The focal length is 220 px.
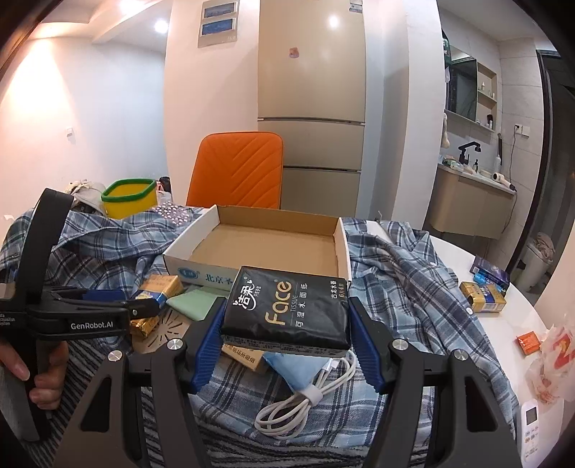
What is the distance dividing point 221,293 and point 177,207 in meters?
0.31

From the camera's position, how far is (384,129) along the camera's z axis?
49.44 inches

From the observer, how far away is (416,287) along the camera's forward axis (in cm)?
25.1

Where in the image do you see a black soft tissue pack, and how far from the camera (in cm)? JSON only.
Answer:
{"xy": [284, 313], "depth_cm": 10.2}

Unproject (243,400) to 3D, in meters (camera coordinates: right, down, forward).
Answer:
(-0.038, 0.138, 0.155)

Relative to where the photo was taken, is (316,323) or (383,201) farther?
(383,201)

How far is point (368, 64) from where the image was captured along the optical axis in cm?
109.6

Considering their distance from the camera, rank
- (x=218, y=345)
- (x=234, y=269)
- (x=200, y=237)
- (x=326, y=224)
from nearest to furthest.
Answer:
(x=218, y=345), (x=234, y=269), (x=200, y=237), (x=326, y=224)

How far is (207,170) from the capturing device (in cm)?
71.6

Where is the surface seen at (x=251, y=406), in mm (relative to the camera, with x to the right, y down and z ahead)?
(-31, 141, 150)

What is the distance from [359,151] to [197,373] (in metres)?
1.10

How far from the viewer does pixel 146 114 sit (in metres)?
2.29

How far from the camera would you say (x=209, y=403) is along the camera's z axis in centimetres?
13.9

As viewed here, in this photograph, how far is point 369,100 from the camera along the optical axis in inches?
48.92

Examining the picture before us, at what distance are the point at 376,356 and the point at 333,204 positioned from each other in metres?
1.10

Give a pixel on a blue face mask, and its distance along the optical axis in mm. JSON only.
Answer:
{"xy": [298, 367], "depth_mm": 156}

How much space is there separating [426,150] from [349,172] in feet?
1.60

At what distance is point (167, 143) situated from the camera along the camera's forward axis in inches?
58.92

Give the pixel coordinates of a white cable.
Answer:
(306, 400)

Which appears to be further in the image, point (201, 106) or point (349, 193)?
point (201, 106)
